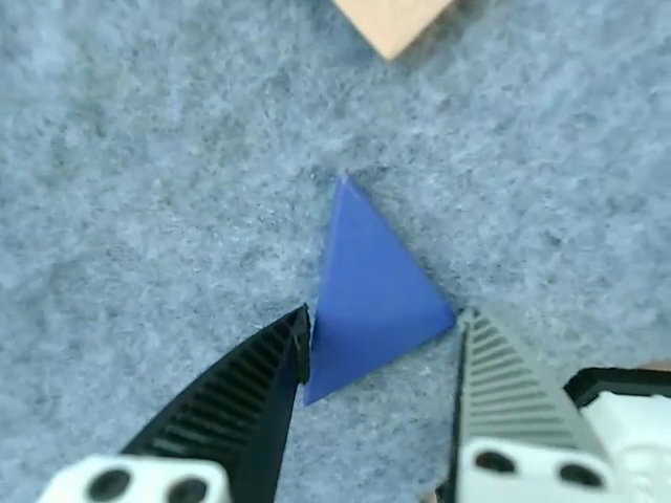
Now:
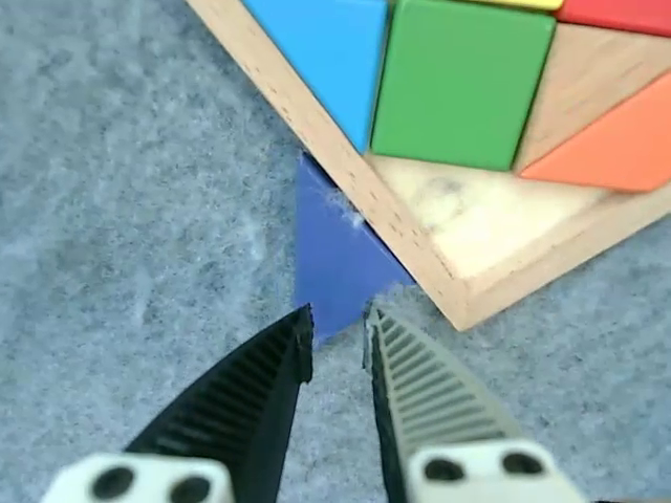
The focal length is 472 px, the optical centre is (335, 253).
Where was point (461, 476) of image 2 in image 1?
on the gripper
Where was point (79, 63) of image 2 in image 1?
out of view
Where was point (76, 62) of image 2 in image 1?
out of view
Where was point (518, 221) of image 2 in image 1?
out of view
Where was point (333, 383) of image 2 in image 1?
[231, 209]
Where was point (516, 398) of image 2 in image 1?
[505, 204]
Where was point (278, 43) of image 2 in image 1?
out of view
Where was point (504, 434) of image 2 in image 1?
on the gripper
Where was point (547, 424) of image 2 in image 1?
[559, 245]
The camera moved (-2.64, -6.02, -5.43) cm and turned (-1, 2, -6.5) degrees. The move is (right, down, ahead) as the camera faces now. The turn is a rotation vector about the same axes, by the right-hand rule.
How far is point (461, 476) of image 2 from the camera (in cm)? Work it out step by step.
Match in image 1: it moves with the camera, so can't triangulate
Estimated depth ~ 7.2 cm
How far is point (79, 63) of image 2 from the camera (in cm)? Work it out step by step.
Match in image 1: out of view, so can't triangulate
Estimated depth ~ 11.8 cm
